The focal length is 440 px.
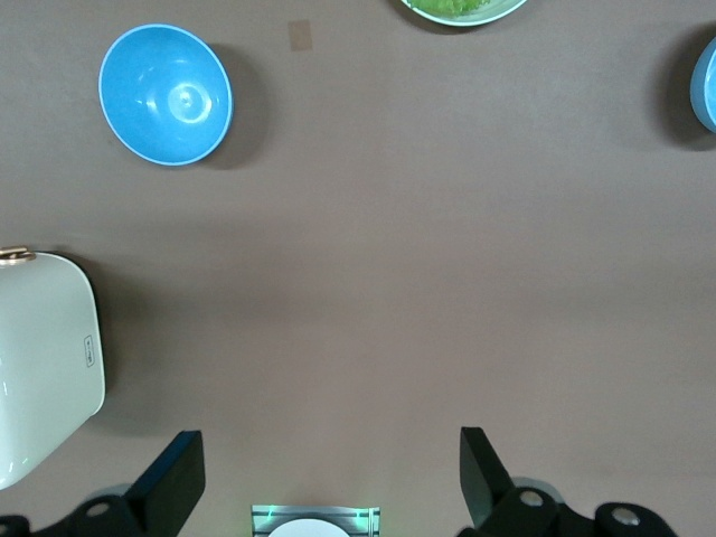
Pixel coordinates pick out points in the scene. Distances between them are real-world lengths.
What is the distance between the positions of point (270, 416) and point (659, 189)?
58.6cm

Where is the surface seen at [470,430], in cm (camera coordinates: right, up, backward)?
(3.6, -5.2, -14.2)

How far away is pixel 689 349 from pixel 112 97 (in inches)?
30.44

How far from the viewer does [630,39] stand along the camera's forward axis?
0.47 meters

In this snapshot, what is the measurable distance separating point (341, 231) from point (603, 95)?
1.105 feet

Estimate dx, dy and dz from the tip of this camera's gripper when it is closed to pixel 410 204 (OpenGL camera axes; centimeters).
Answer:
(6.9, 14.6, -36.2)

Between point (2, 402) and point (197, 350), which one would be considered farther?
point (197, 350)

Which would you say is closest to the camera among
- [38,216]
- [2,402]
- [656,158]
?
[2,402]

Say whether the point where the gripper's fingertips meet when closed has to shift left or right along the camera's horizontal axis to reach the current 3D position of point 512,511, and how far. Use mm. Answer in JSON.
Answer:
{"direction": "right", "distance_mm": 45}

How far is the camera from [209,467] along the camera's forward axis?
64.8 centimetres

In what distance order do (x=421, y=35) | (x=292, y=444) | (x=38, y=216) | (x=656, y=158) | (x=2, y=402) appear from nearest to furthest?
(x=2, y=402), (x=421, y=35), (x=656, y=158), (x=38, y=216), (x=292, y=444)

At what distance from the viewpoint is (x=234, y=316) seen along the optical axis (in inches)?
22.60

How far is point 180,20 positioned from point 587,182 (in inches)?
19.73

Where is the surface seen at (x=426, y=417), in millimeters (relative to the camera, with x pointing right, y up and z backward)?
(93, -205, -615)

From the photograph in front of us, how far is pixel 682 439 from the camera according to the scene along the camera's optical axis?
2.033 ft

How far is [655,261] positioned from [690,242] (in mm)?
46

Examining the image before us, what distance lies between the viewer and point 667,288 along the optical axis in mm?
551

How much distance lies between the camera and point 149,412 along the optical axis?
2.038 ft

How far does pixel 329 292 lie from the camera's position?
0.56 meters

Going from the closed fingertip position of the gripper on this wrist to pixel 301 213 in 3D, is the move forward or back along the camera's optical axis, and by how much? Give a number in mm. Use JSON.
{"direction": "forward", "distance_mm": 368}

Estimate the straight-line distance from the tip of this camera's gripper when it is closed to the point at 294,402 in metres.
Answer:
0.47

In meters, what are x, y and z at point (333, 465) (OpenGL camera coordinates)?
(-0.041, -0.287, -0.644)

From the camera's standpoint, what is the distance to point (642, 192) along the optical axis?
516mm

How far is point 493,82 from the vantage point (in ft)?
1.59

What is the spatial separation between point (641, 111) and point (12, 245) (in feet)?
2.58

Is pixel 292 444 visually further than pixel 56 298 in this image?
Yes

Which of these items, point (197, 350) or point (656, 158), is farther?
point (197, 350)
